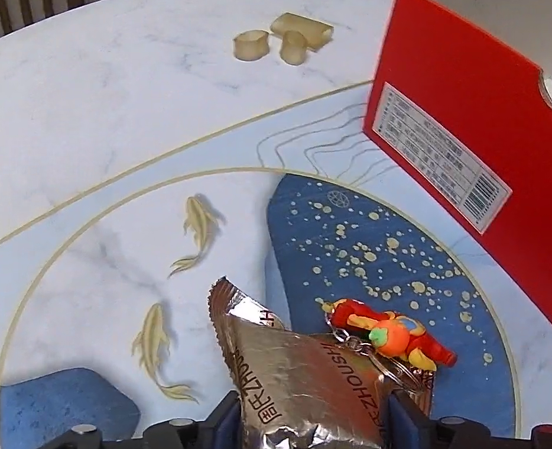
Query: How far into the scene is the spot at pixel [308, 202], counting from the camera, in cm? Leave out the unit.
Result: 24.8
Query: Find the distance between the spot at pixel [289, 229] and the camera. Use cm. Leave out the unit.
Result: 23.5
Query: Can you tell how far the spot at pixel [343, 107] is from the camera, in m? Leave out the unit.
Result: 0.311
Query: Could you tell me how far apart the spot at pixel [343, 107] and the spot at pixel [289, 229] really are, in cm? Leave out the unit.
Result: 12.3
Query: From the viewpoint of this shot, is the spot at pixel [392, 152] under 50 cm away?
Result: yep
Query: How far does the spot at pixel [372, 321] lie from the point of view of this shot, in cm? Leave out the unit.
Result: 17.1
